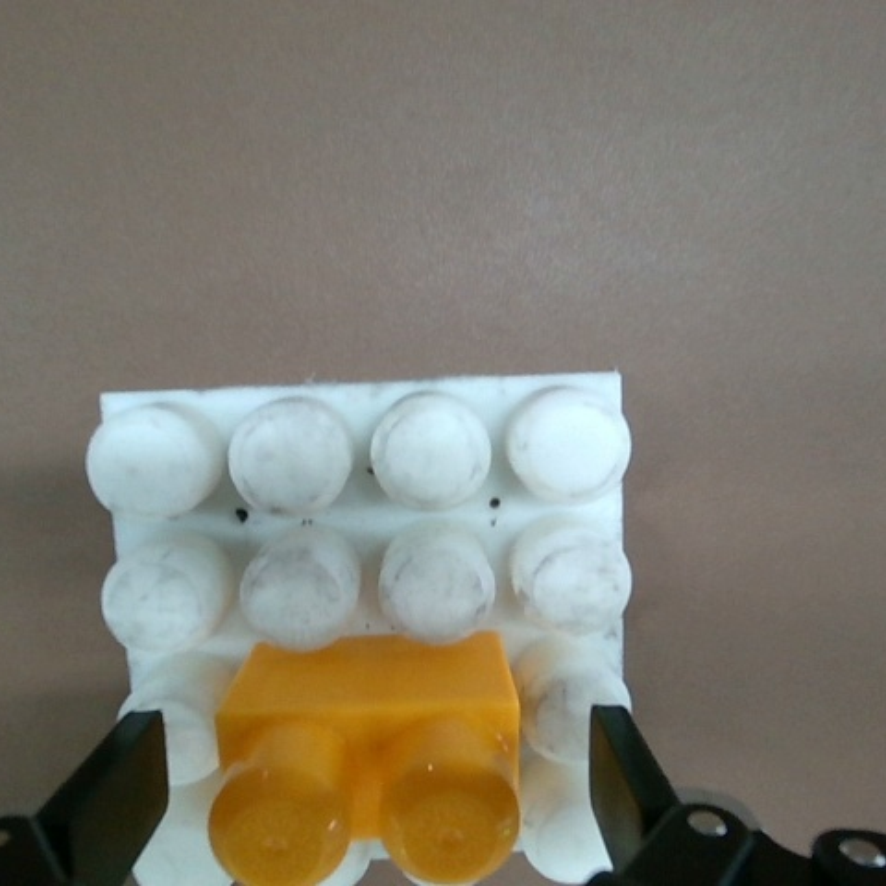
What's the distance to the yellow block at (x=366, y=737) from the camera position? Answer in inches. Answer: About 5.7 inches
